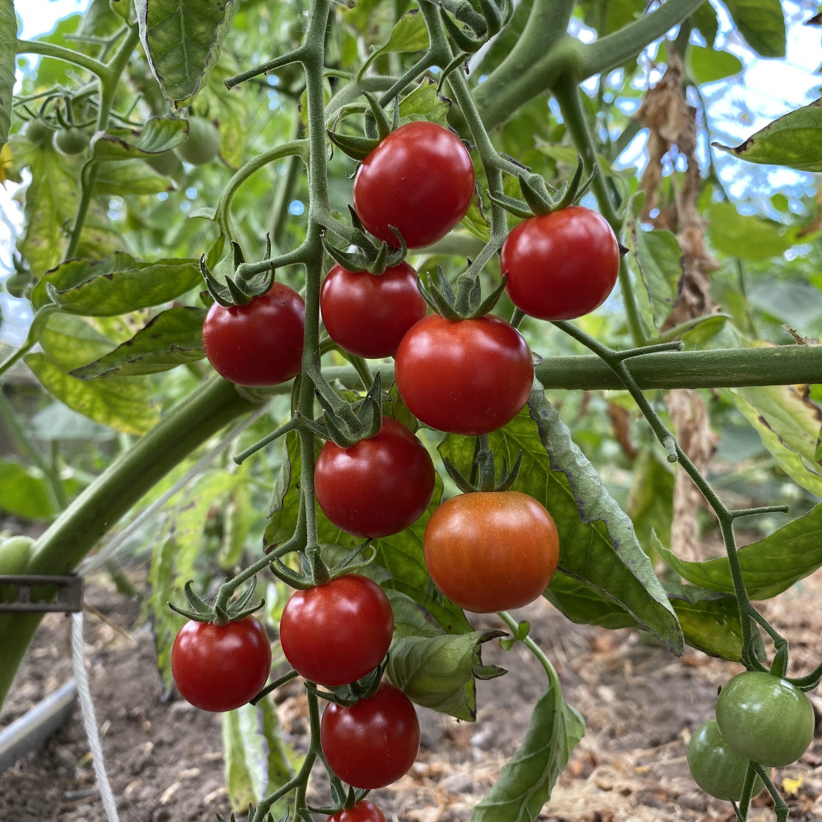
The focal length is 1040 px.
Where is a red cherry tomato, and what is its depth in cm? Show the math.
Pixel: (464, 373)
Edge pixels: (395, 367), (533, 380)
Size in the image = √((533 − 395)² + (380 − 367)²) = 139 px
Physical size ≈ 3.1 cm
Distance from the camera = focal length × physical size ÷ size in the image = 1040 × 3.1 ÷ 139 = 23.2 cm
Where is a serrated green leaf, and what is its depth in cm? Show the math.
Pixel: (578, 514)
Edge pixels: (509, 422), (681, 652)
Size in the image = √((681 − 509)² + (652 − 422)²) = 287 px
Physical size ≈ 7.1 cm
Distance from the camera = focal length × physical size ÷ size in the image = 1040 × 7.1 ÷ 287 = 25.7 cm
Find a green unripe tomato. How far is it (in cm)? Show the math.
Pixel: (765, 718)
Edge pixels: (724, 687), (806, 750)
Size in the image = √((806 − 724)² + (750 − 687)²) = 103 px
Physical size ≈ 2.6 cm
Distance from the camera = focal length × physical size ÷ size in the image = 1040 × 2.6 ÷ 103 = 26.3 cm
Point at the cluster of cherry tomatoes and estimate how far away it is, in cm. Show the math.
Pixel: (399, 462)
Edge pixels: (344, 817), (463, 146)
Size in the image = √((463 − 344)² + (817 − 146)²) = 681 px
Physical size ≈ 15.8 cm
Distance from the camera = focal length × physical size ÷ size in the image = 1040 × 15.8 ÷ 681 = 24.1 cm
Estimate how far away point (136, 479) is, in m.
0.39
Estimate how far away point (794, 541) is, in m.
0.29
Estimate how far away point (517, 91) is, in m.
0.37
